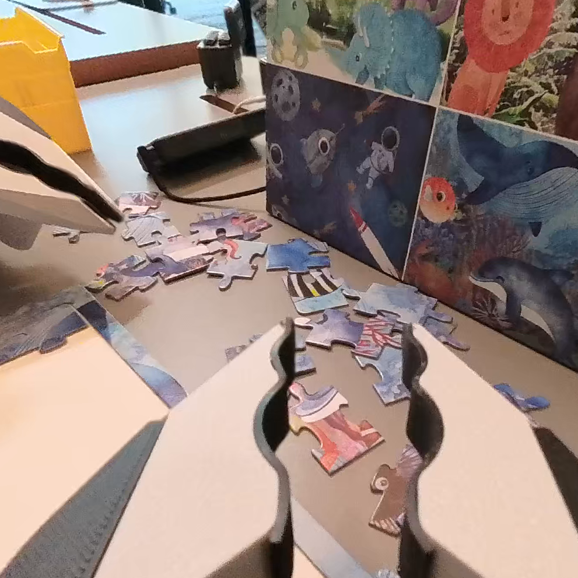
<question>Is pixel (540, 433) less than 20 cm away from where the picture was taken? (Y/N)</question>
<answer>Y</answer>
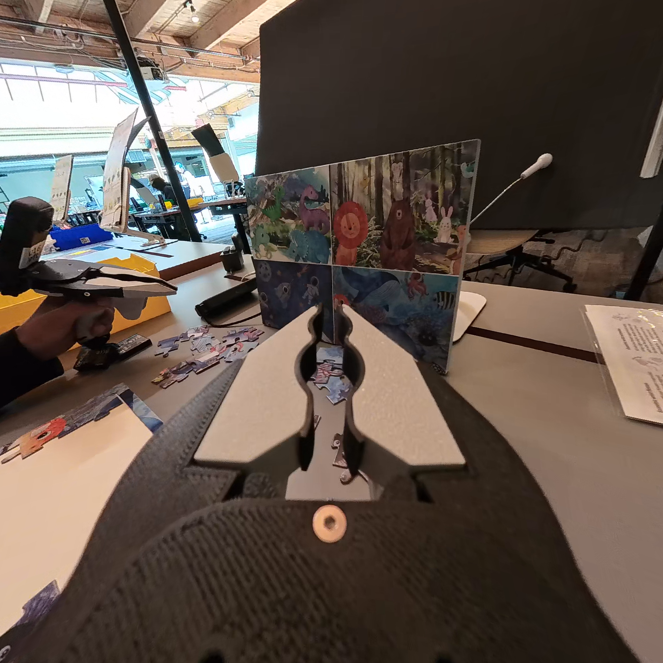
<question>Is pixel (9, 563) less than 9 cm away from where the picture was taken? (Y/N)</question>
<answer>N</answer>
